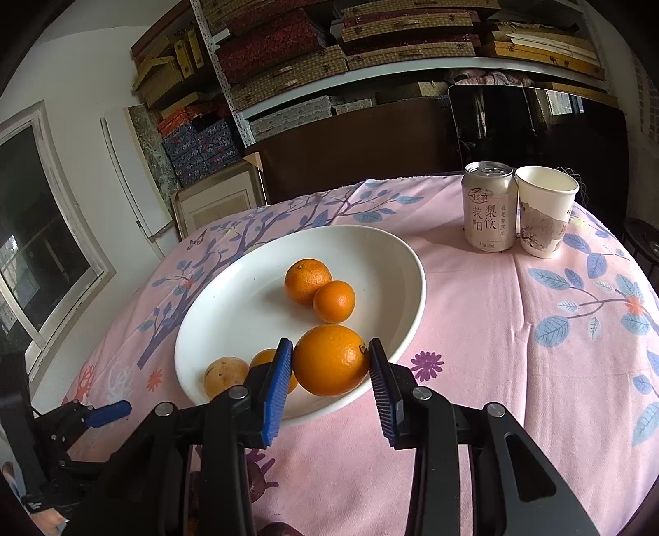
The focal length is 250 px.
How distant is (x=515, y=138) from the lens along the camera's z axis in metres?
0.644

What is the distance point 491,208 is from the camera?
0.209 meters

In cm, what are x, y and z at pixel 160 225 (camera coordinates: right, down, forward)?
(-101.3, -32.7, 122.8)

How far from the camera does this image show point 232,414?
6.5 centimetres

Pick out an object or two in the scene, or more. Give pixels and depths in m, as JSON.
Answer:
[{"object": "paper cup", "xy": [544, 210], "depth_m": 0.169}, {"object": "pink patterned tablecloth", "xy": [515, 330], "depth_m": 0.162}, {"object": "drink can", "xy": [489, 206], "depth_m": 0.209}]

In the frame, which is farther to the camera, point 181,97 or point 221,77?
point 181,97

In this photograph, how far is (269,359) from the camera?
16.4 centimetres

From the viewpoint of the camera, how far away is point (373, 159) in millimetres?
946

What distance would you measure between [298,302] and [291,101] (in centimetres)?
109.7

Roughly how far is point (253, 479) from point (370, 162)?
105.9 cm

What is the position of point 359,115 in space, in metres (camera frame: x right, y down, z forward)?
(0.113, -0.658, 0.854)

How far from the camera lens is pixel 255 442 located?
0.062 m

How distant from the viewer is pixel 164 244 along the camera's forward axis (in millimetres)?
1265

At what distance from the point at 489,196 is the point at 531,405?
188mm

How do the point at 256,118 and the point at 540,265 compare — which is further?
the point at 256,118

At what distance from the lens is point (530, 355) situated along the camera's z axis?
0.141 meters

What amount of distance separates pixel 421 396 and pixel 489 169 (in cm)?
24.4

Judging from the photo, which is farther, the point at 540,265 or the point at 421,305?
the point at 540,265
